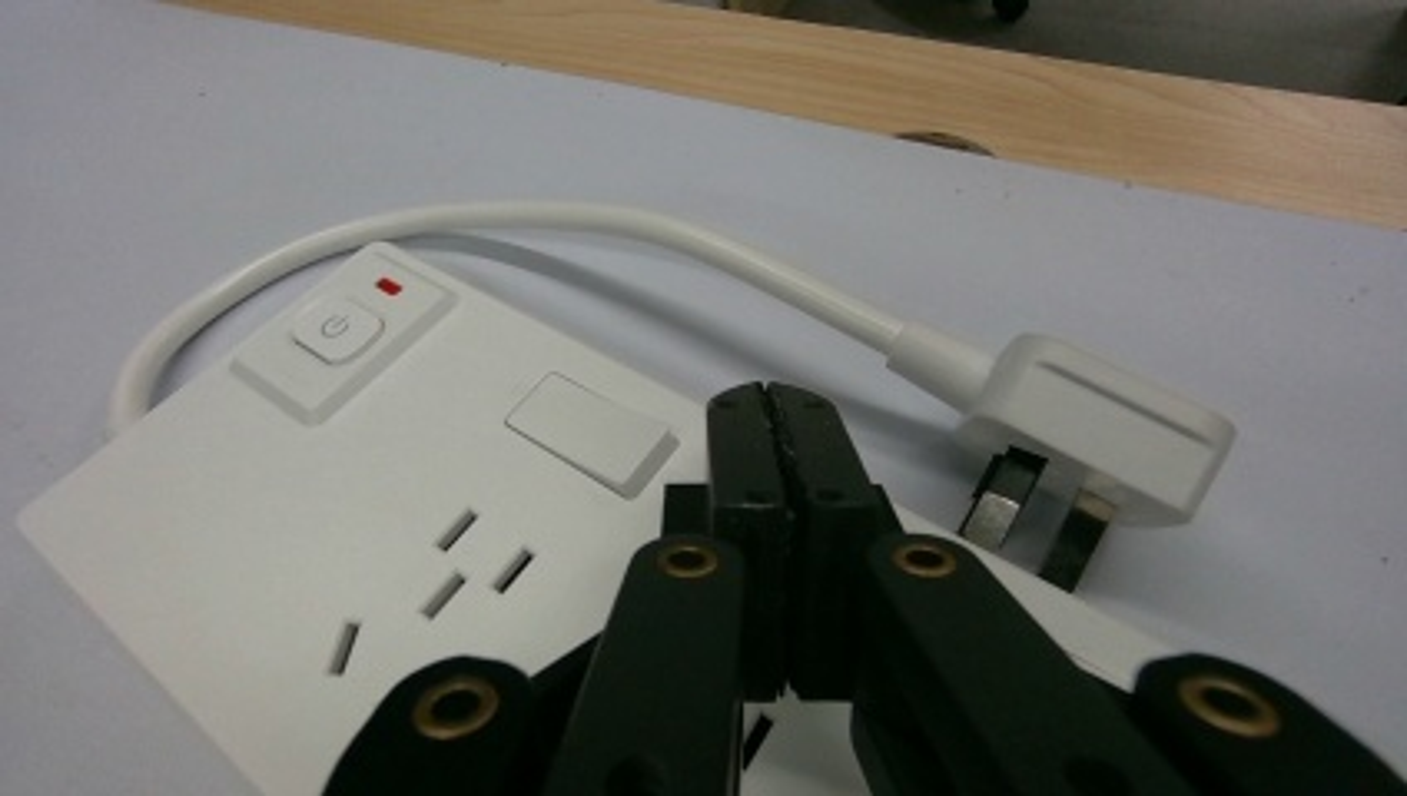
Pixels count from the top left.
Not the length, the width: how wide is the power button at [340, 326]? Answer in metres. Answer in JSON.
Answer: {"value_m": 0.012}
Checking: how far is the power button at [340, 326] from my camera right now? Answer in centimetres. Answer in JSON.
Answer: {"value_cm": 14.3}
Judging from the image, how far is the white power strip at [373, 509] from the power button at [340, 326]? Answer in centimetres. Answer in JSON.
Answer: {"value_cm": 4.3}
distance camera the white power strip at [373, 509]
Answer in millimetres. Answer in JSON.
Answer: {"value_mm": 120}
